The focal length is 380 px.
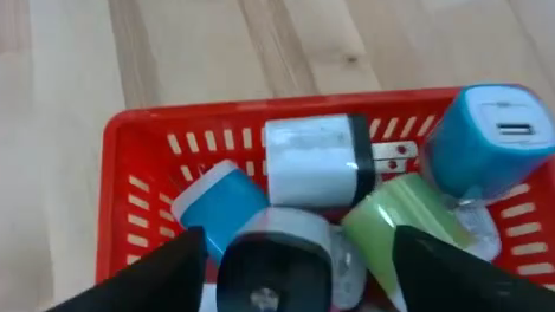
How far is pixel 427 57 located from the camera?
20.8 cm

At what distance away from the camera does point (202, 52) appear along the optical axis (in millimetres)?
206

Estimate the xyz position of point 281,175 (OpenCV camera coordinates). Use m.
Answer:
(0.001, 0.006, 0.118)

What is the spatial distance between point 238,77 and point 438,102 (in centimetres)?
10.3

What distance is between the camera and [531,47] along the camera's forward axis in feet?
0.69

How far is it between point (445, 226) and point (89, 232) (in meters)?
0.15

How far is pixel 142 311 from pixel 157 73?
16.0 cm

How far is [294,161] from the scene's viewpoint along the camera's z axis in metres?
0.12

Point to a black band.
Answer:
[363,161]

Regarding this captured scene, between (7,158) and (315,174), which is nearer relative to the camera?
(315,174)

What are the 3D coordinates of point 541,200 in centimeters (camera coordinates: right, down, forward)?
(8.9, 1.5, 13.1)

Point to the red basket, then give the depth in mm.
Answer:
(140, 147), 133 mm

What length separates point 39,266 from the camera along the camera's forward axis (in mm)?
164

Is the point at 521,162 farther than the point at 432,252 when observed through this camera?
Yes

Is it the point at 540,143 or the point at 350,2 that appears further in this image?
the point at 350,2

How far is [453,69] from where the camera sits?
8.10 inches

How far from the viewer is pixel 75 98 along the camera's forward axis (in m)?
0.19

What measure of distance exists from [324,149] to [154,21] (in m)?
0.14

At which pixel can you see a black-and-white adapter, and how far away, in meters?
[273, 288], 0.089 meters

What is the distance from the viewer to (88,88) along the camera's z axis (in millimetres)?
196
